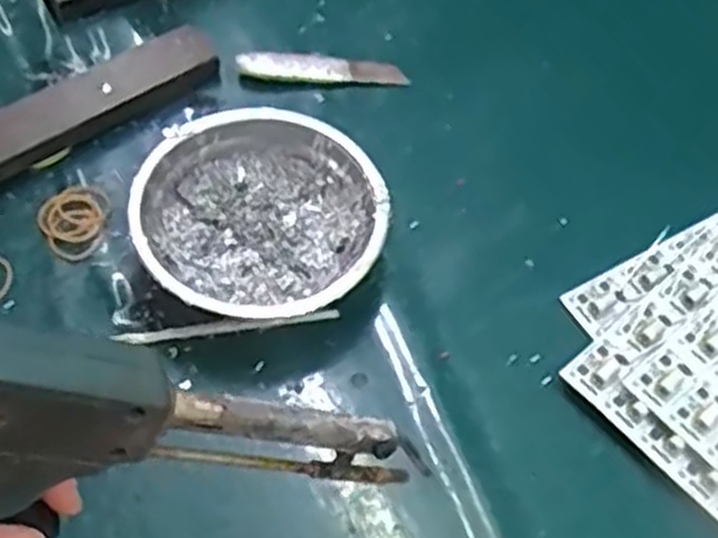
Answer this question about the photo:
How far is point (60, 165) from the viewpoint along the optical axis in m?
0.500

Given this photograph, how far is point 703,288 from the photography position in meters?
0.465

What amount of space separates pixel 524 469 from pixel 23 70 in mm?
381

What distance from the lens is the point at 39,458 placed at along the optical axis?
24.4 cm

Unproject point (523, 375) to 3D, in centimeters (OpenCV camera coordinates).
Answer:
(8.3, 5.4, 44.7)

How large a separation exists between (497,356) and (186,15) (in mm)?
306

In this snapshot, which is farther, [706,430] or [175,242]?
[175,242]

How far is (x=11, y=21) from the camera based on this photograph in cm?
56.6

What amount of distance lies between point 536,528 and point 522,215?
182 mm

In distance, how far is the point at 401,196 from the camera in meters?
0.510

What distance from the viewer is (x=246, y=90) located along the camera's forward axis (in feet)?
1.790

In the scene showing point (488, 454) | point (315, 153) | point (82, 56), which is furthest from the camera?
point (82, 56)

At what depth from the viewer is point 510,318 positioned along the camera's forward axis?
0.466 metres

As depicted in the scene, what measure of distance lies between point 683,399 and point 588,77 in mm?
237

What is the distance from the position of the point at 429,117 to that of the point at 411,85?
29mm

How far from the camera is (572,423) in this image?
43.4 centimetres

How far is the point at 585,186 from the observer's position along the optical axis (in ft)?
1.689

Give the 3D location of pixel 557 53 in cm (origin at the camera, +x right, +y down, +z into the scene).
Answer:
(12.8, -13.9, 57.9)

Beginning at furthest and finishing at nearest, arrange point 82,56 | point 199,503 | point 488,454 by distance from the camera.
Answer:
1. point 82,56
2. point 488,454
3. point 199,503

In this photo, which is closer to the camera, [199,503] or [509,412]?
[199,503]

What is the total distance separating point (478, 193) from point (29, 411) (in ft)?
1.108

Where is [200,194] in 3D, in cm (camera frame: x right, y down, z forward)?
(-8.8, -4.1, 48.1)

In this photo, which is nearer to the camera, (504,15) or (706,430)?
(706,430)
